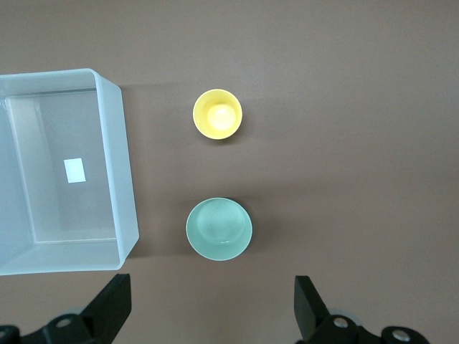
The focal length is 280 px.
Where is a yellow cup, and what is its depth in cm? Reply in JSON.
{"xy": [217, 111], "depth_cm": 51.1}
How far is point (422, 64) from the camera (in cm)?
48.7
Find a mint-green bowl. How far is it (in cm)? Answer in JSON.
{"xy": [219, 223], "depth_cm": 55.0}
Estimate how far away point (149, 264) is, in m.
0.569
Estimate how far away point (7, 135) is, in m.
0.520
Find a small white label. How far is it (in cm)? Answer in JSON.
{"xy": [74, 165], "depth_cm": 53.6}
